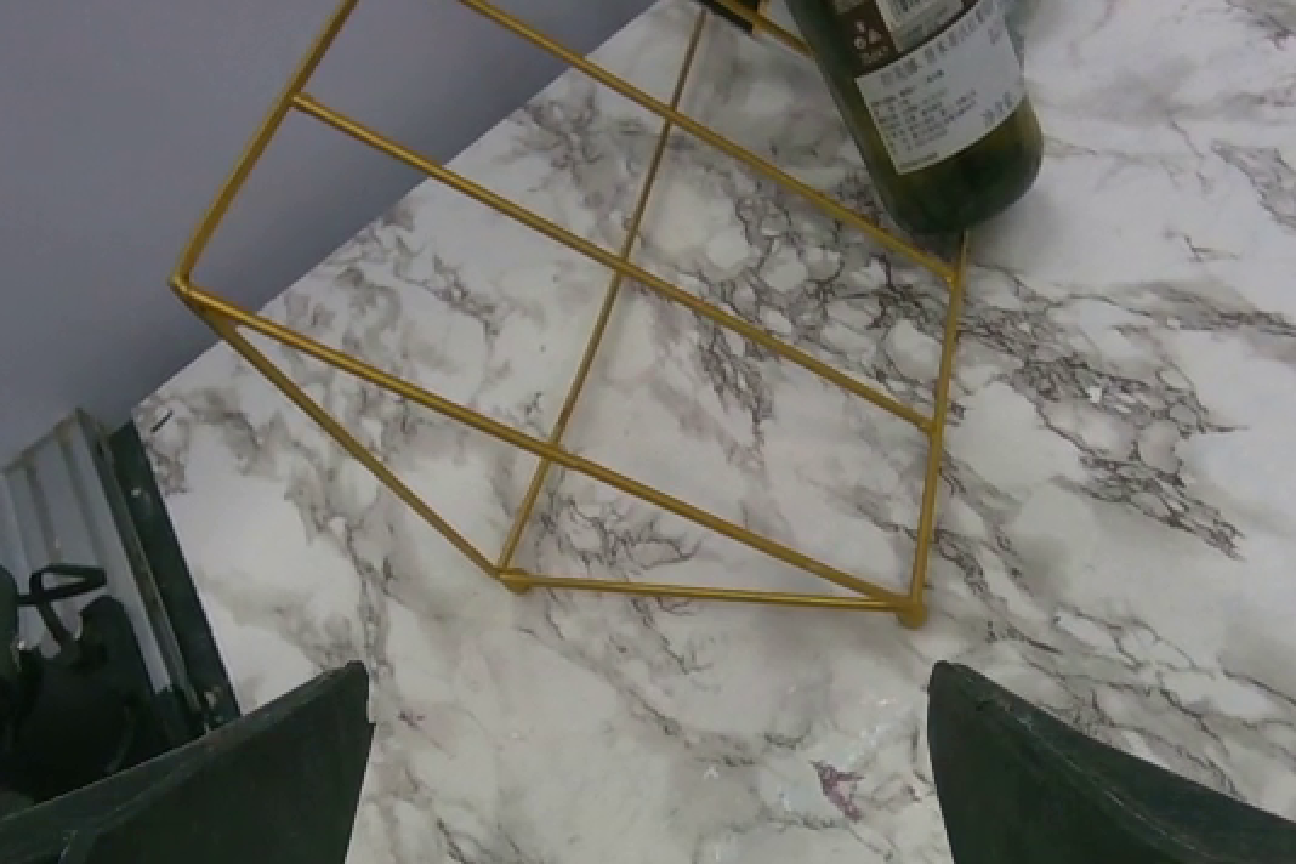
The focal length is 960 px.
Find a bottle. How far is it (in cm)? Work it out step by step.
Pixel: (913, 49)
Edge pixels: (844, 116), (1007, 35)
Size in pixels = √((1007 - 844)² + (116 - 35)²) = 182 px
Physical size ≈ 7.0 cm
Depth = focal length · physical size / size in pixels = 960 · 7.0 / 182 = 36.9 cm
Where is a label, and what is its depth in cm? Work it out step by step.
Pixel: (957, 86)
Edge pixels: (882, 133), (1012, 43)
Size in pixels = √((1012 - 882)² + (133 - 43)²) = 158 px
Physical size ≈ 6.1 cm
Depth = focal length · physical size / size in pixels = 960 · 6.1 / 158 = 37.1 cm
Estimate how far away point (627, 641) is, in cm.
42.1
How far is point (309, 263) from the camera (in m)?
0.68
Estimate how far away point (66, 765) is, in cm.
45.5
